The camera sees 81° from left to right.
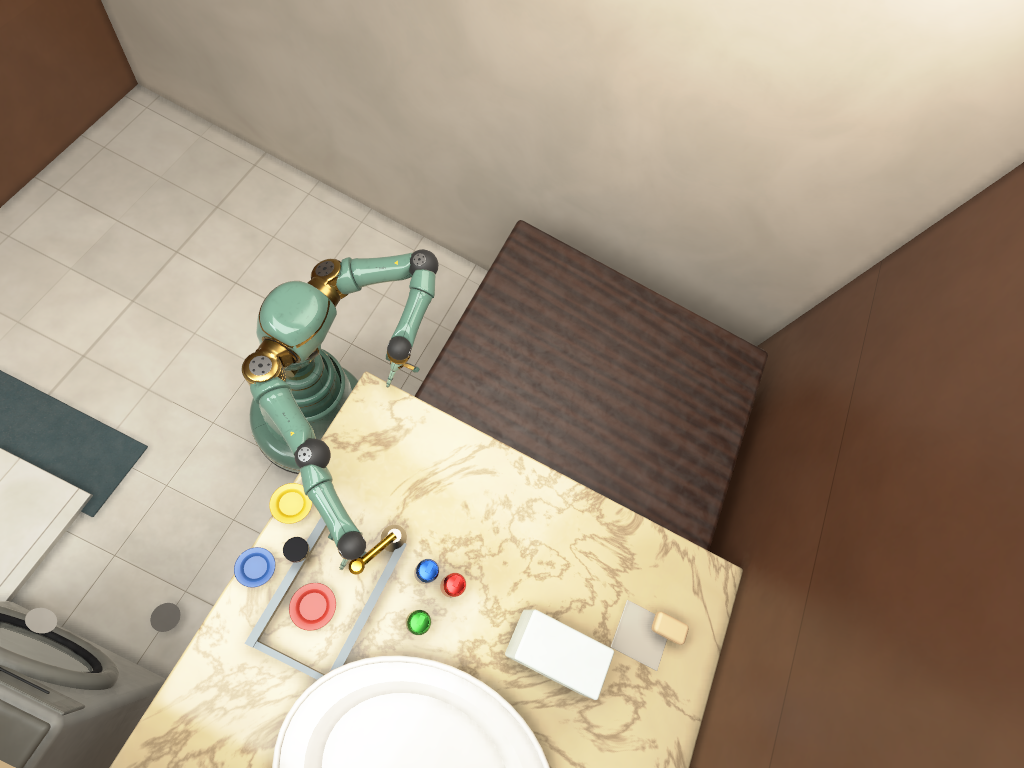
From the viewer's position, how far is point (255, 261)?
279.3 cm

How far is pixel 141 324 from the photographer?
2576 millimetres

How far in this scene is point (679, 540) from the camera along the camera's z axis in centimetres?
182.8

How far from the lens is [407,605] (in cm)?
159.7

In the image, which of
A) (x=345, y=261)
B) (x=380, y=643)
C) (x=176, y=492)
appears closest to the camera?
(x=380, y=643)

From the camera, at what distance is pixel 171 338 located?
258.3cm

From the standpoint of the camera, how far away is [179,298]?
265.2cm

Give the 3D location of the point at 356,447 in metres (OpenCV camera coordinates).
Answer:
(-0.449, 0.183, 1.715)

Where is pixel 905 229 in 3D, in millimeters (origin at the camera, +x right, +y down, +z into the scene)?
(1233, -484, 1862)

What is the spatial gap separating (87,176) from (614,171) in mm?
2428

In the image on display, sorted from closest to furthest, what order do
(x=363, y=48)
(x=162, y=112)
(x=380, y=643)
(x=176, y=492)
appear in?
(x=380, y=643) → (x=363, y=48) → (x=176, y=492) → (x=162, y=112)

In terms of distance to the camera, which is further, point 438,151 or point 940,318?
point 438,151

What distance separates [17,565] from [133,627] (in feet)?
1.518

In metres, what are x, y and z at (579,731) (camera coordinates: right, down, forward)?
(0.179, 0.924, 1.579)

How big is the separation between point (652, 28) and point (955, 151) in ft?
2.917

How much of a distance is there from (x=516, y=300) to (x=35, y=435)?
1961 mm

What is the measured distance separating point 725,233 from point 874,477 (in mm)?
1053

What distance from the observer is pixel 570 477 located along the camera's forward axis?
1887mm

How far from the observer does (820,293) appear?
7.306ft

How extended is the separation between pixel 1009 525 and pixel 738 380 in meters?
1.104

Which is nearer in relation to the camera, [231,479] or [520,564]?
[520,564]

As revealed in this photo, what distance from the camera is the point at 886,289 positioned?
6.147 ft
